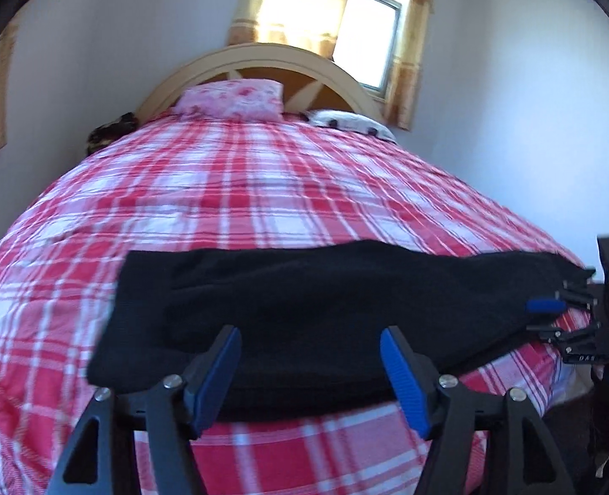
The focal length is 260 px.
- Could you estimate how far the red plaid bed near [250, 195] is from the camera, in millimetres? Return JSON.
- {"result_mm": 385}
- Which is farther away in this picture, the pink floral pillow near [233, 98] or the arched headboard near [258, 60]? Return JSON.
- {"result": "arched headboard"}
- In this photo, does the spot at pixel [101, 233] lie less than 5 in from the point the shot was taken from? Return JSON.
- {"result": false}
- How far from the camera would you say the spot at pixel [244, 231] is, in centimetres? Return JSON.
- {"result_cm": 30.1}
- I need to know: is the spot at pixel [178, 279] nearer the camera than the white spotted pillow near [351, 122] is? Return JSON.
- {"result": true}
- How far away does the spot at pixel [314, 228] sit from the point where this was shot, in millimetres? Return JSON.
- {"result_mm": 336}
